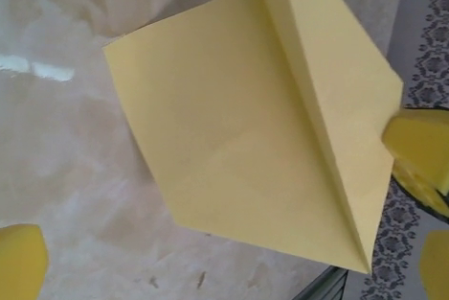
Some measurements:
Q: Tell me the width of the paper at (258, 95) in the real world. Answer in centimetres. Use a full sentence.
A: In reality, the paper at (258, 95) is 13.9cm wide.
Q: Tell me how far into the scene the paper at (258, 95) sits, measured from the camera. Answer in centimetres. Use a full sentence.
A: The distance between the camera and the paper at (258, 95) comes out to 18.4cm.
